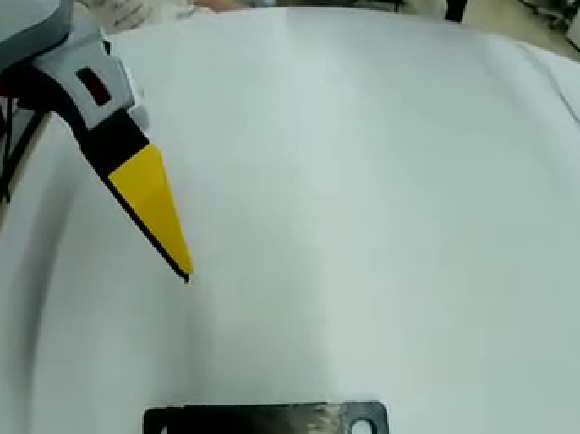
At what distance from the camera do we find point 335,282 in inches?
8.47

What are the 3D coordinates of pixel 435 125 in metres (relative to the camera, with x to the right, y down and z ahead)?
(0.129, -0.088, 0.302)

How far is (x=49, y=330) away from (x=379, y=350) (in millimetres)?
220

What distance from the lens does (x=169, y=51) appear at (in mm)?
393

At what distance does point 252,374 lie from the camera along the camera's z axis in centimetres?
18.4

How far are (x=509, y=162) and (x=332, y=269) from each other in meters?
0.201

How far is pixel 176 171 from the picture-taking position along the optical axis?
0.272 meters

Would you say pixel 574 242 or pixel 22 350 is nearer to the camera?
pixel 22 350

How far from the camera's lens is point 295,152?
27.9 cm

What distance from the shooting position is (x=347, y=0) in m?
2.196

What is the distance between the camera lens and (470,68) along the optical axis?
373mm

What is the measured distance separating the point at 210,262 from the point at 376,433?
144 millimetres

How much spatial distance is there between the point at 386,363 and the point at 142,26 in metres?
0.782

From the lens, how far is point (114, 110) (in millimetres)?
123

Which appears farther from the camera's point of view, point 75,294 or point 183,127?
point 183,127

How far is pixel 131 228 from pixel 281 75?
20.9 cm

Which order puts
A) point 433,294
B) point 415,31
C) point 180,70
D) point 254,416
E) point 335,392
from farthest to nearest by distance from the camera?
point 415,31 → point 180,70 → point 433,294 → point 335,392 → point 254,416

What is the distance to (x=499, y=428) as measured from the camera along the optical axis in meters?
0.158

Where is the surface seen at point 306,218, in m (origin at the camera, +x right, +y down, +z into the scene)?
(0.011, 0.001, 0.243)

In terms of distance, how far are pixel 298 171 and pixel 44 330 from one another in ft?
0.712

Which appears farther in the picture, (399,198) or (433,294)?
(399,198)

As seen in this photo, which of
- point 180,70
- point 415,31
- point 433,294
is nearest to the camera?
point 433,294

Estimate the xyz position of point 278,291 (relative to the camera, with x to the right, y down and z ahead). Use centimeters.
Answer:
(-0.7, 4.5, 21.2)
